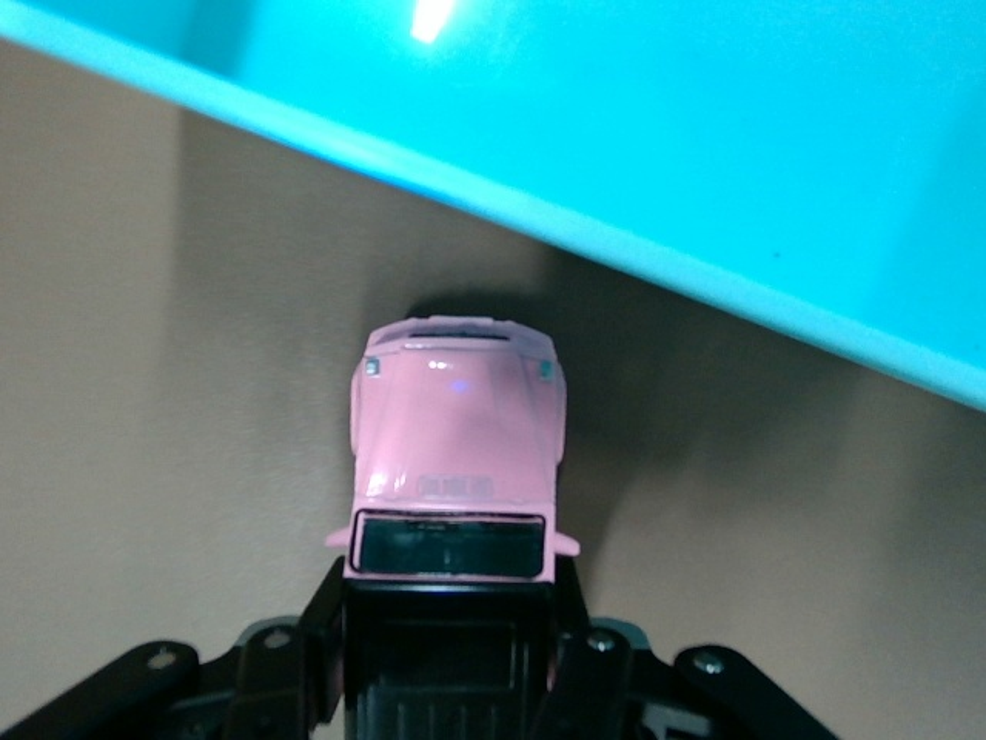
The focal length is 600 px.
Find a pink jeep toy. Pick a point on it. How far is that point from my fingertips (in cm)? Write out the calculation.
Where the fingertips would meet: at (457, 589), depth ≈ 16.4 cm
Pink jeep toy: at (456, 432), depth ≈ 13.5 cm
Forward = object depth − fingertip depth = 13.5 − 16.4 = -2.9 cm
Right of the fingertips ≈ 0.2 cm
Down from the fingertips ≈ -4.6 cm
Total distance = √(forward² + right² + down²) = √((-2.9)² + 0.2² + (-4.6)²) = 5.4 cm
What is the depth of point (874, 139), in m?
0.16
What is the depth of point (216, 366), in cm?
16.6
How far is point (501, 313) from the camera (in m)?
0.16
